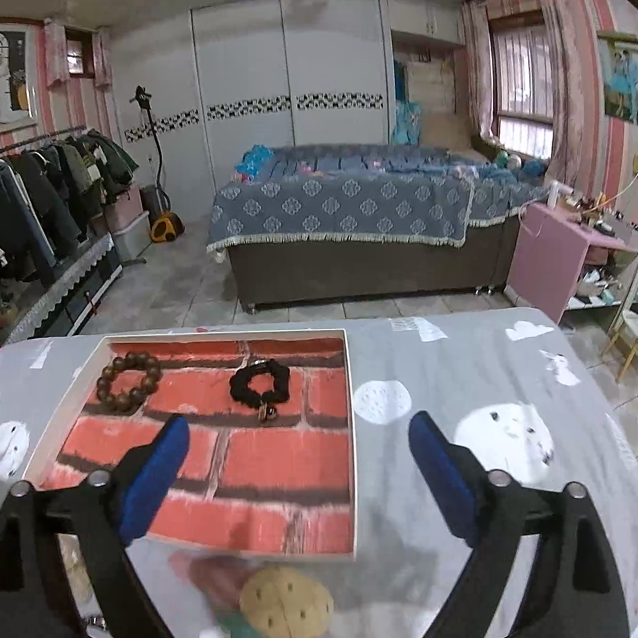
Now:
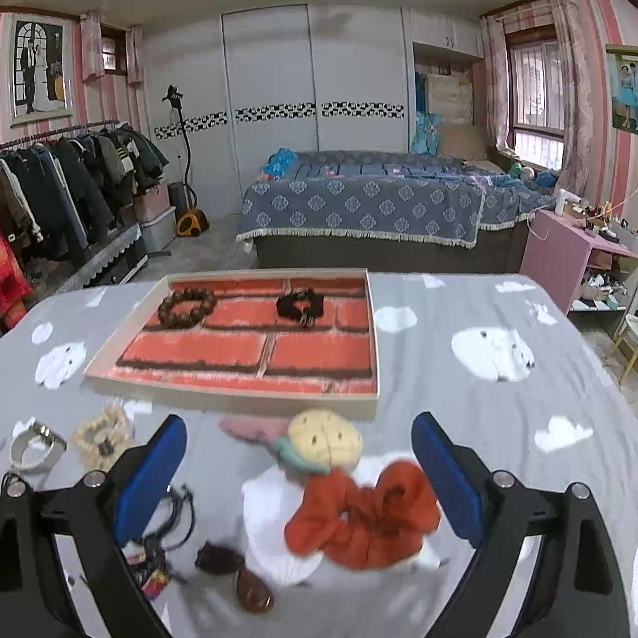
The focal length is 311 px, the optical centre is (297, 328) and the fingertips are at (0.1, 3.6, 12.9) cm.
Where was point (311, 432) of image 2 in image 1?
[266, 610]
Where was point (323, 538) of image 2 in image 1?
out of view
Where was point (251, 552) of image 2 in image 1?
out of view
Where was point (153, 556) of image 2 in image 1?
out of view
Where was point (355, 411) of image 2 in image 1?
[325, 564]
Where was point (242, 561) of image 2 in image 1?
out of view
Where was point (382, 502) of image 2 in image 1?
out of view
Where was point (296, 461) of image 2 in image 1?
out of view
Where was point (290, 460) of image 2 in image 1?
out of view
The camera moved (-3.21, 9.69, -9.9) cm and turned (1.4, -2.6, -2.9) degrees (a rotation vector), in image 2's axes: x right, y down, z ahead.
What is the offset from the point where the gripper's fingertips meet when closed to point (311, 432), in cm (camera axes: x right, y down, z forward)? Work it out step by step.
Same point in image 1: (266, 610)
Lens distortion: too large to triangulate
Depth by eye ≈ 22.6 cm
Right of the camera ≈ 1.1 cm
Down from the camera ≈ 7.9 cm
Offset = (right, down, depth) - fingertips = (1.1, 7.9, 22.6) - (0.1, 3.6, 12.9) = (1.0, 4.3, 9.7) cm
Between the fingers? no
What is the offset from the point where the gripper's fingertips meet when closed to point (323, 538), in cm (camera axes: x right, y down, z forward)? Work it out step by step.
Same point in image 1: out of view, so can't triangulate
Depth by eye ≈ 16.3 cm
Right of the camera ≈ 1.7 cm
Down from the camera ≈ 13.3 cm
Offset = (right, down, depth) - fingertips = (1.7, 13.3, 16.3) - (0.1, 3.6, 12.9) = (1.6, 9.7, 3.4) cm
Between the fingers? no
